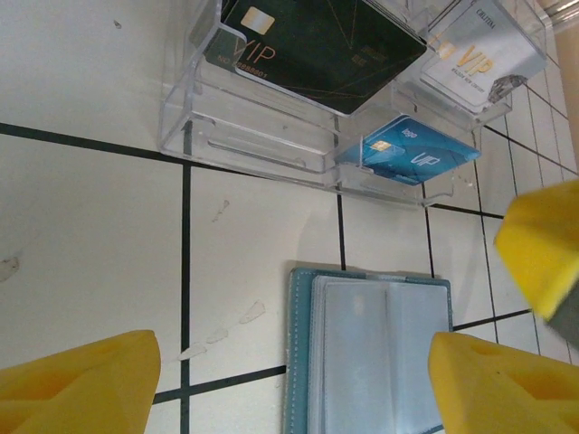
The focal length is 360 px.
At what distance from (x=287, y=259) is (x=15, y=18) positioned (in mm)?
150

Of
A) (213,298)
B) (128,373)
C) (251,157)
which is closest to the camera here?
(128,373)

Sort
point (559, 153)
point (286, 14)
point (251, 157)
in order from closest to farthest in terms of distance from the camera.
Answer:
point (286, 14) → point (251, 157) → point (559, 153)

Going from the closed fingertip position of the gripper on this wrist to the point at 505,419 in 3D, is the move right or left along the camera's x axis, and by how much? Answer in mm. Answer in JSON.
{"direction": "right", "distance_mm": 37}

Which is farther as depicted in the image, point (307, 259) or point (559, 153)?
point (559, 153)

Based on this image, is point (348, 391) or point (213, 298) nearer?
point (213, 298)

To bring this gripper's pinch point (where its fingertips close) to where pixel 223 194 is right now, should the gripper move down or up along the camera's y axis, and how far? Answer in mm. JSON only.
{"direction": "up", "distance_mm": 46}

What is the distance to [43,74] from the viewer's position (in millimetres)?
132

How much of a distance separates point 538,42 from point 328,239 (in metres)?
0.165

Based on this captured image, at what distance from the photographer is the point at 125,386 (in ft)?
0.251

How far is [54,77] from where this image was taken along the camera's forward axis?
0.135 metres

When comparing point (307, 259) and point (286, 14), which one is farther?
point (307, 259)

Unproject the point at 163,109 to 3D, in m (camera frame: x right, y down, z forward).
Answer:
(-0.056, -0.049, 0.159)

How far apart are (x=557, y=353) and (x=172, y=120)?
49.2 cm

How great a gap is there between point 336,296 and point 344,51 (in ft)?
0.394

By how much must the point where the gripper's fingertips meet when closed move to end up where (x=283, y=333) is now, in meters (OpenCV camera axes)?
(-0.004, 0.024, 0.088)

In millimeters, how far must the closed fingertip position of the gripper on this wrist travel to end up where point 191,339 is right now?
74

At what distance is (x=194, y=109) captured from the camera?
16.9 centimetres

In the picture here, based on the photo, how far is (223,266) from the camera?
0.547 feet

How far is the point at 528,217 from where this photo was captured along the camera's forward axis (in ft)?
0.492

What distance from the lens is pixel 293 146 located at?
0.671 ft

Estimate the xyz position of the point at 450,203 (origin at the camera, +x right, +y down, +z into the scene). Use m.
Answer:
(0.141, -0.013, 0.310)

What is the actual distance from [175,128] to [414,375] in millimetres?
206

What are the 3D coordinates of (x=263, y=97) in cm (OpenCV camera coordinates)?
(-1.3, -6.7, 19.5)

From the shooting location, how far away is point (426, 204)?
28.3cm

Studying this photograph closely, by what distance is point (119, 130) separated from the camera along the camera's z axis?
14.7 centimetres

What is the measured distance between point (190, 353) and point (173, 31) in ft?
0.485
